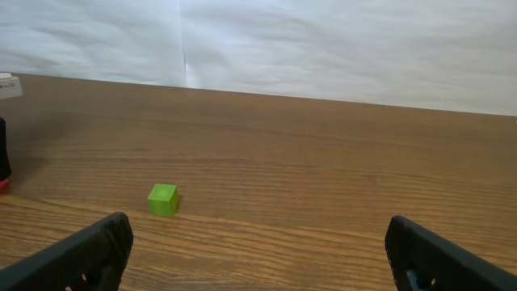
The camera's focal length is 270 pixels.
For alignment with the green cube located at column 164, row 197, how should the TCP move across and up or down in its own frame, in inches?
The gripper should go 4.4 inches to the left and 4.9 inches down.
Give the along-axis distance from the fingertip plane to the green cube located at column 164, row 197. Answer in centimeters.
Around 17.0 centimeters to go.
